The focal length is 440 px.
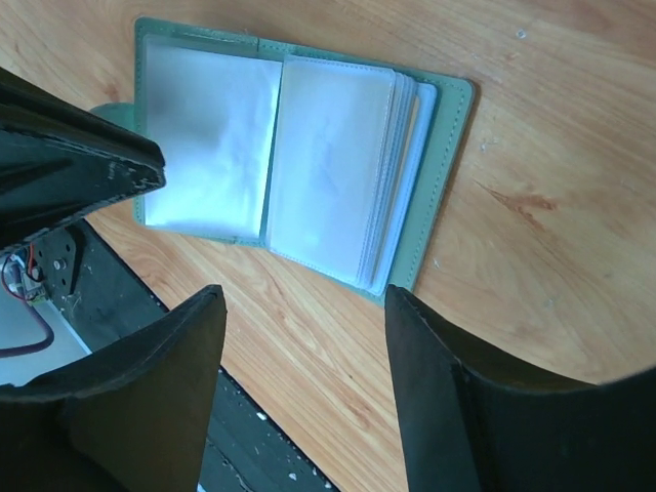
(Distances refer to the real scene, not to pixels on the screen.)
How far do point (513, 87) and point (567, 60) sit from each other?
1.8 centimetres

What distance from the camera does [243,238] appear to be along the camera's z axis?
23.5cm

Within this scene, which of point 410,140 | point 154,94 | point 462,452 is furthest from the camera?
point 154,94

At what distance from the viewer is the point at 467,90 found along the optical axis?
0.165 meters

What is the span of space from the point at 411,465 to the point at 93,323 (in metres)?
0.348

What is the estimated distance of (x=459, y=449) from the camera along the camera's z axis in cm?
7.8

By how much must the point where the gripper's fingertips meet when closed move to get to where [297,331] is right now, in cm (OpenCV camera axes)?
(-0.3, 3.2, 10.2)

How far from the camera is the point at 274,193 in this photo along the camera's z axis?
216mm

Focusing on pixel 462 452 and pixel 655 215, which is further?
pixel 655 215

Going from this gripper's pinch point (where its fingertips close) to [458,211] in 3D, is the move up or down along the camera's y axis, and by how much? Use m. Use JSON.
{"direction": "up", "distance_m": 0.031}

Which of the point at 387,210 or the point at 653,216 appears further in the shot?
the point at 387,210

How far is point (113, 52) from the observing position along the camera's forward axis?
27.4cm

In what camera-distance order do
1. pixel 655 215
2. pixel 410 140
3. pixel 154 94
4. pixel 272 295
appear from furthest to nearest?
pixel 272 295 → pixel 154 94 → pixel 410 140 → pixel 655 215

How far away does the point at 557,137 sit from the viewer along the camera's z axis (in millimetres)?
157

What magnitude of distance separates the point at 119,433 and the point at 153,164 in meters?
0.131

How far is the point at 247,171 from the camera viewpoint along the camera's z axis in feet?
0.722

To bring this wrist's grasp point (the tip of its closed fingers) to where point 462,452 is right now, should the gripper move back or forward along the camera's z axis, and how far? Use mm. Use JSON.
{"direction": "back", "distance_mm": 73}

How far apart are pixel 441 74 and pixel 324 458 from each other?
0.223 metres

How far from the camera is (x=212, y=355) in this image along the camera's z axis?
0.422 ft

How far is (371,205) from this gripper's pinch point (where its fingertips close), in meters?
0.063

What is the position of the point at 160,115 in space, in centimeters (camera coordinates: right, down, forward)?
(-8.1, -6.3, 20.6)

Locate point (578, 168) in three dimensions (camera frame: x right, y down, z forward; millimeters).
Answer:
(87, -27, 156)

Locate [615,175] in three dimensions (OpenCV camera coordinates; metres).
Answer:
(0.096, -0.024, 0.151)

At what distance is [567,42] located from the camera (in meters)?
0.148

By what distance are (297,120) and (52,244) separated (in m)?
0.291

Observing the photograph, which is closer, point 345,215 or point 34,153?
point 34,153

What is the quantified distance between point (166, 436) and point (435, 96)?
0.146 meters
